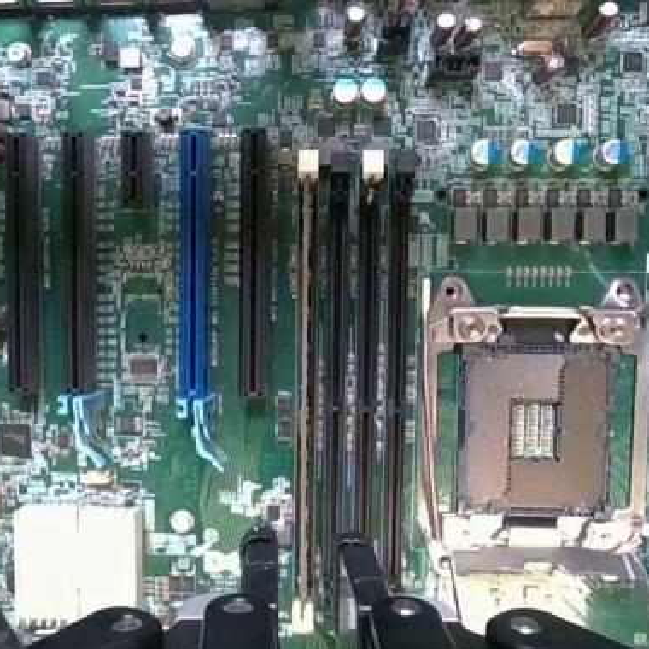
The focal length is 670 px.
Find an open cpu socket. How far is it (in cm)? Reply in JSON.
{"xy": [542, 432], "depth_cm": 22.8}
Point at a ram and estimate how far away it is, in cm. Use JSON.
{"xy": [303, 390], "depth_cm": 23.2}
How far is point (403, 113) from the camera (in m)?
0.226
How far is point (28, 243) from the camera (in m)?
0.235
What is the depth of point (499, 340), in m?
0.225
